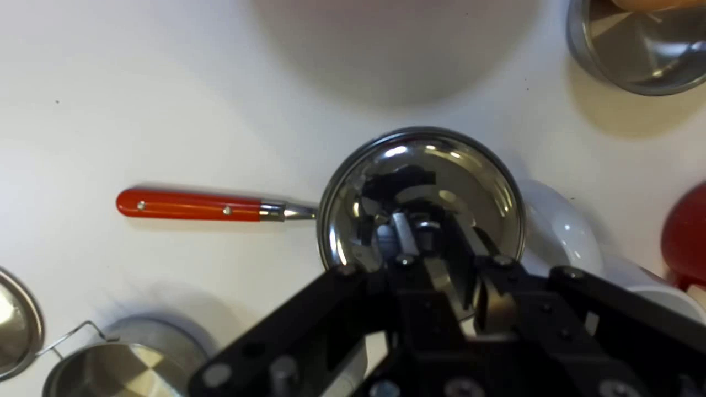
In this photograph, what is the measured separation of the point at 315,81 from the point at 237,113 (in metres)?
0.051

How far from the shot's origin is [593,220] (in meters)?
0.279

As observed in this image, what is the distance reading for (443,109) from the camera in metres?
0.250

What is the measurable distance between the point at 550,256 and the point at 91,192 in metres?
0.280

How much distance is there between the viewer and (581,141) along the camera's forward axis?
0.262 m

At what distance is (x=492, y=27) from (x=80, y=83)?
0.242 m

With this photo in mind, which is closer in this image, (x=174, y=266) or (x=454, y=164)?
(x=454, y=164)

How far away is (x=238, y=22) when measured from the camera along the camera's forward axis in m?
0.230

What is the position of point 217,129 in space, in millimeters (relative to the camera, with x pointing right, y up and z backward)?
(-83, 43, -247)

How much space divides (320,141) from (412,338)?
0.180m

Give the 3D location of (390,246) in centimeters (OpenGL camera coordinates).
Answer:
(1.4, -1.8, -15.3)

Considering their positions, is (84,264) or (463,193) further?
(84,264)

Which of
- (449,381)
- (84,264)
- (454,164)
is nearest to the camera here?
(449,381)

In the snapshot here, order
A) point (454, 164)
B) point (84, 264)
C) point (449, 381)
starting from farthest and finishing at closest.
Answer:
point (84, 264)
point (454, 164)
point (449, 381)

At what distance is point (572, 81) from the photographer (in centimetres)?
24.9

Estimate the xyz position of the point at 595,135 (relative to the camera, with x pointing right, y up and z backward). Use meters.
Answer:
(0.156, 0.041, -0.261)

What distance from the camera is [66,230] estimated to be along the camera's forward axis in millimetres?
260

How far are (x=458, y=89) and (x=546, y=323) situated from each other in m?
0.182

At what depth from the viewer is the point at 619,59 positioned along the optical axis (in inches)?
9.35

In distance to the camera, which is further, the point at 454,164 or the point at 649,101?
the point at 649,101

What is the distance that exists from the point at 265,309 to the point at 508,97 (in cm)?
21.5

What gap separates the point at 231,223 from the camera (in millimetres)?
265

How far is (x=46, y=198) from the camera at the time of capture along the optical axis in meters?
0.253
